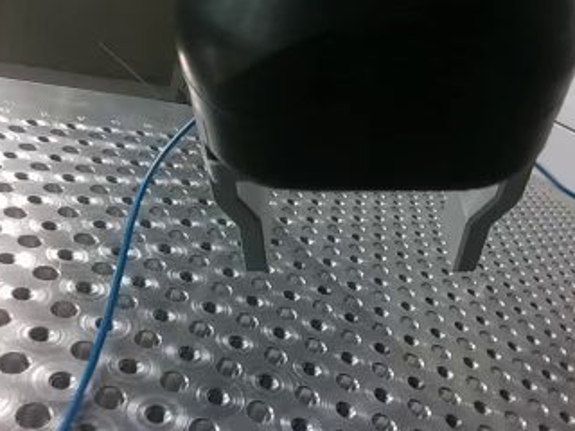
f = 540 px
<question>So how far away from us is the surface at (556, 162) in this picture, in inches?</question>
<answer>Around 41.9 in.</answer>
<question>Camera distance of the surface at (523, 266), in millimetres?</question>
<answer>Around 365 mm.</answer>
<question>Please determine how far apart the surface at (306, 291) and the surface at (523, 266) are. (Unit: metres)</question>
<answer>Around 0.196 m.</answer>
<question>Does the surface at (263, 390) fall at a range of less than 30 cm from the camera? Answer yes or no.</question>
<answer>Yes.</answer>
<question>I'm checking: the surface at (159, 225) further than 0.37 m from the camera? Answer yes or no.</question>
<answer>No.</answer>
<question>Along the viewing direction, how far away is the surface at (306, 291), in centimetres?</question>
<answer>Around 24.3 cm.</answer>
